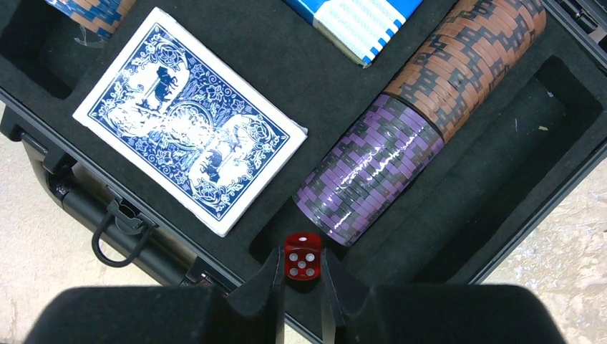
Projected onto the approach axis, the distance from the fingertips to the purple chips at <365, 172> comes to 0.02 m.
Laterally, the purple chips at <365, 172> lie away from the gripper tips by 0.03 m to the right.
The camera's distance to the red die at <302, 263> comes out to 0.14 m.
